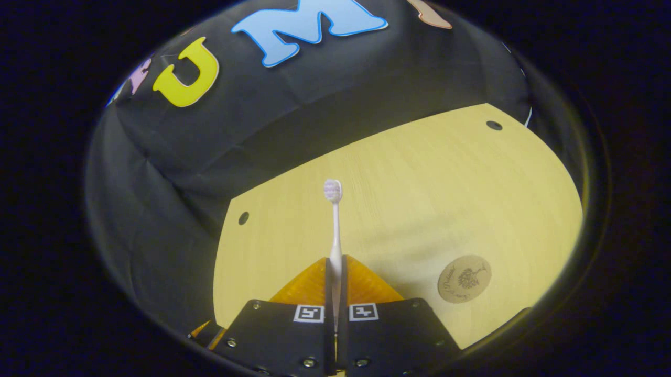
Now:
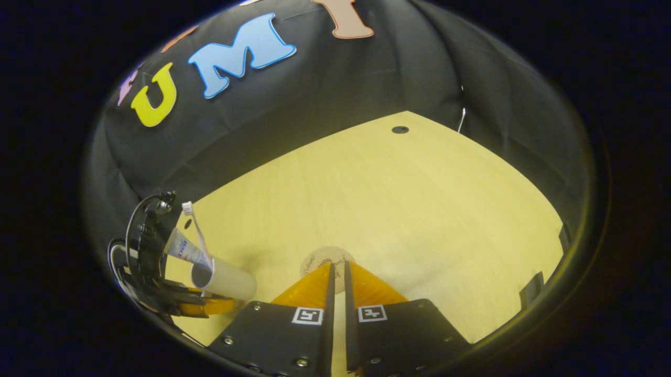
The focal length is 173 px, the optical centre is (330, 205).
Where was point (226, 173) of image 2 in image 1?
[294, 155]
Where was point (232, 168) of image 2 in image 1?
[302, 150]
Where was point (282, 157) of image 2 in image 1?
[367, 140]
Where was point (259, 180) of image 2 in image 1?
[346, 166]
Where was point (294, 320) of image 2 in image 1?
on the gripper
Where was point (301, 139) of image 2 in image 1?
[389, 120]
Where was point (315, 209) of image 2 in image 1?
[445, 213]
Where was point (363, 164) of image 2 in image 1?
[475, 162]
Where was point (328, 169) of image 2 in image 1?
[441, 163]
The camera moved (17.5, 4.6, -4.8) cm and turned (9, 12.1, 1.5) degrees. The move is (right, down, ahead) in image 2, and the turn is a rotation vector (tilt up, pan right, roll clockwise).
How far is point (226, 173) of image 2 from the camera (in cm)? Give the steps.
Same point in image 1: (294, 155)
Lens distortion: too large to triangulate
Estimated depth: about 61.0 cm
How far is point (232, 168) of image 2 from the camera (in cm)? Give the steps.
Same point in image 1: (302, 150)
Lens distortion: too large to triangulate
Estimated depth: about 59.7 cm
